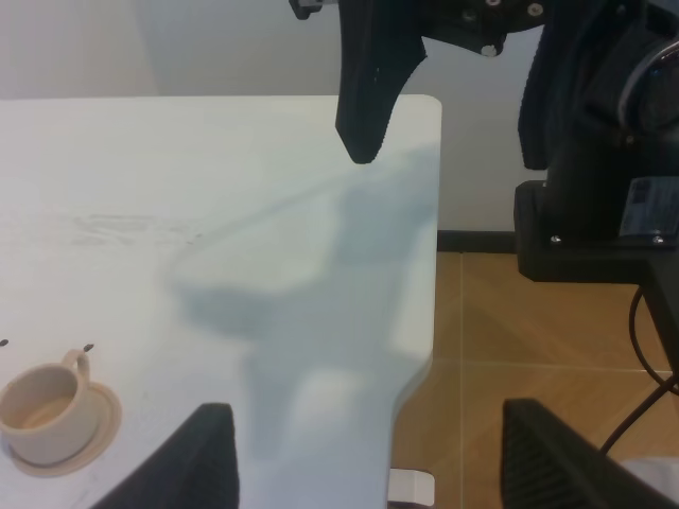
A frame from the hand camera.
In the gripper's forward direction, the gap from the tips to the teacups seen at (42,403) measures 0.227 m.
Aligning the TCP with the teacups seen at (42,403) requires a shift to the left.
